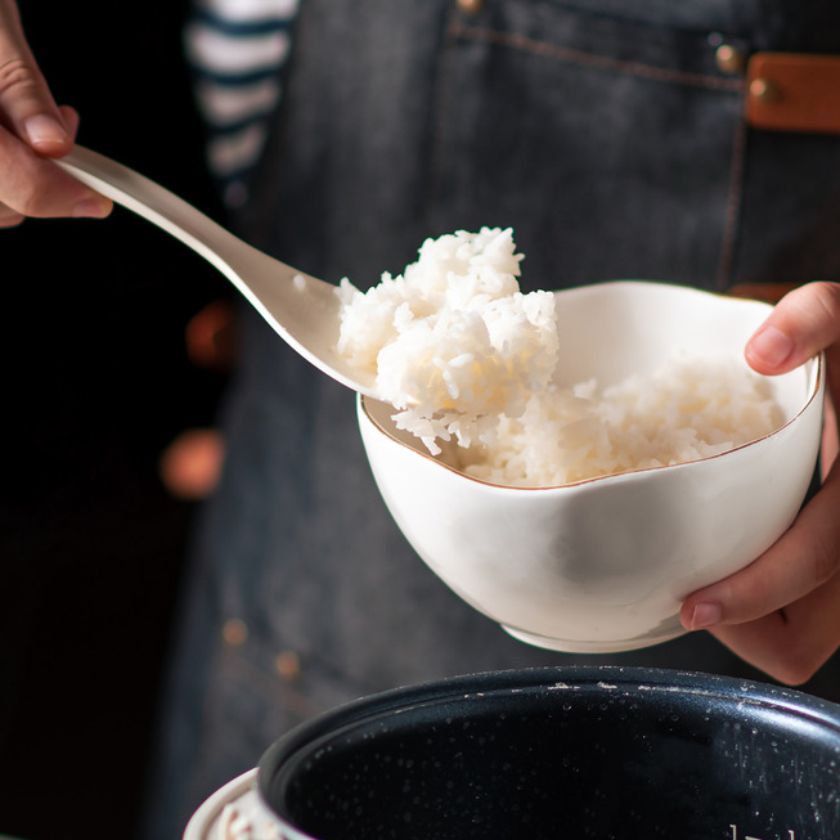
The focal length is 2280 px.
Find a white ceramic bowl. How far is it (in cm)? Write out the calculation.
Location: (620, 517)
Opposite edges: (439, 575), (822, 377)
Span in pixels = √((822 - 439)² + (575 - 377)²) = 431 px
Physical span ≈ 13.3 cm
Distance from the camera = focal length × physical span / span in pixels = 2280 × 13.3 / 431 = 70.4 cm
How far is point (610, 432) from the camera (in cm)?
74.1
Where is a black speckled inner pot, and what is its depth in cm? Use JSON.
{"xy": [591, 798], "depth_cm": 71.7}
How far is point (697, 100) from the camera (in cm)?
100.0
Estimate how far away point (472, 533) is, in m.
0.699
